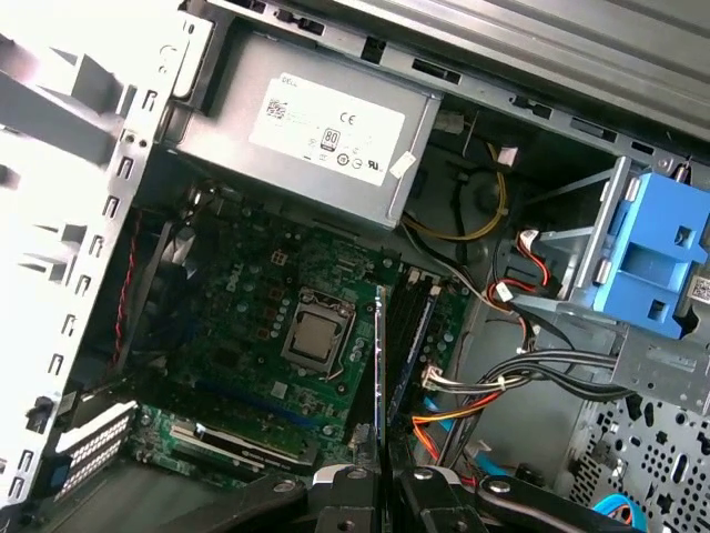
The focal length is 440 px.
If the only one of the blue drive bracket and the CPU socket left unmoved is the one nearest the lens, is the blue drive bracket left unmoved?
yes
Which would a lidar pulse from the camera bounce back from later: the CPU socket or the blue drive bracket?
the CPU socket
Suppose the blue drive bracket leans over sideways onto the CPU socket. Which side of the blue drive bracket should be propped, left or right, camera's view?
left
Reading the image from its right edge, does the CPU socket come later than the blue drive bracket?
yes
